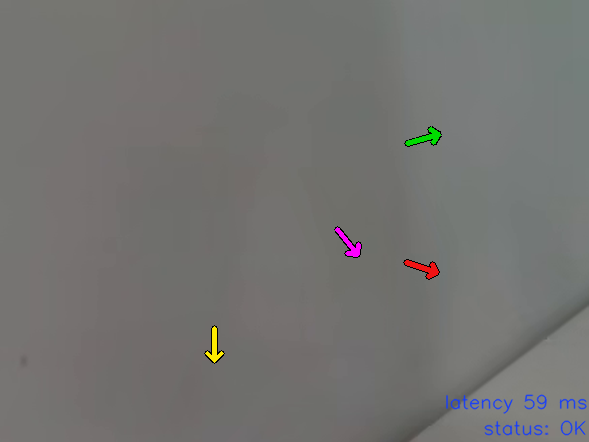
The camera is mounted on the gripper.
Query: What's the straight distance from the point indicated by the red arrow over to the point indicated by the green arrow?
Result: 8.5 cm.
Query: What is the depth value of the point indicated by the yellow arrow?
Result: 39.6 cm.
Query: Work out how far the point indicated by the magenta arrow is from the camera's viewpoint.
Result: 44.6 cm.
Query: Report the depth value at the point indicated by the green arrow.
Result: 46.7 cm.
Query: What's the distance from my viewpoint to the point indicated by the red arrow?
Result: 49.4 cm.
